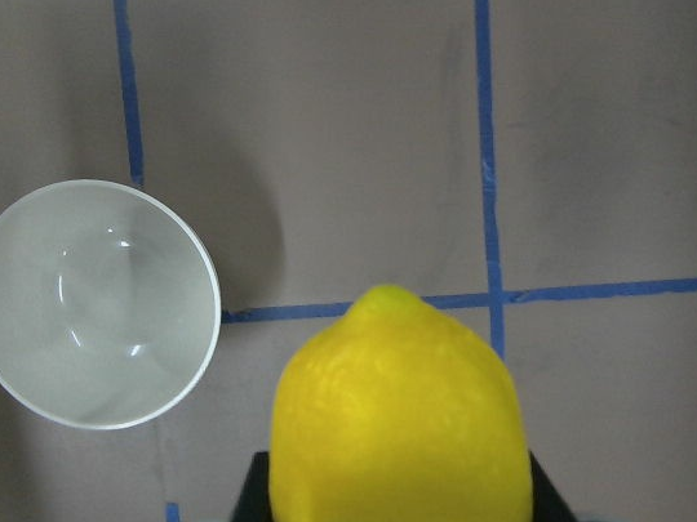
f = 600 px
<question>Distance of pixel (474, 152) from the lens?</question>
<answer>Pixel (474, 152) is at a depth of 416 mm.</answer>
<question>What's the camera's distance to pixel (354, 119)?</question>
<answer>Seen from the camera, pixel (354, 119) lies at a depth of 413 mm.</answer>
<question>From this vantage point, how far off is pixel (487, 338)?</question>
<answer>In this image, the depth of pixel (487, 338) is roughly 431 mm.</answer>
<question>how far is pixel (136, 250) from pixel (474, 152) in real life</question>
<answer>distance from pixel (474, 152) to pixel (136, 250) is roughly 246 mm</answer>
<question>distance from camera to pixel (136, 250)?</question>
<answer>Judging by eye, pixel (136, 250) is 424 mm from the camera.</answer>
